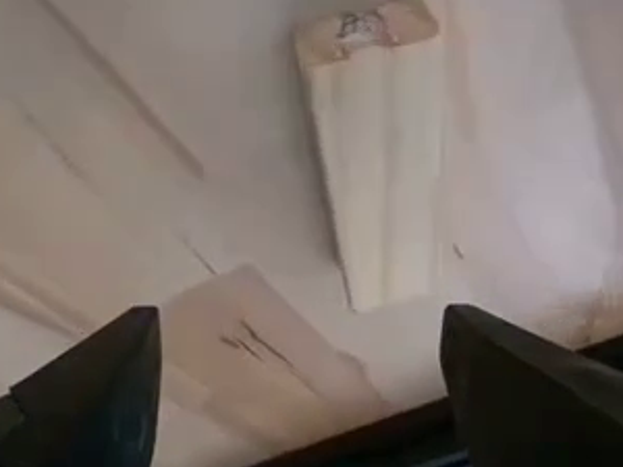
The difference in camera distance, pixel (x=381, y=353) minus the seemingly tan block at pixel (x=378, y=152), is 8cm.
From where the picture was taken, pixel (x=154, y=194) is about 15cm away.
The camera depth at pixel (x=601, y=71) is 15cm.
In this image, the depth of pixel (x=312, y=262) is roughly 18cm.
From where the picture was taken, pixel (x=567, y=63) is about 15cm away.
The camera sees pixel (x=34, y=432) at a depth of 6cm.
In camera coordinates, pixel (x=106, y=71) has a depth of 13cm.
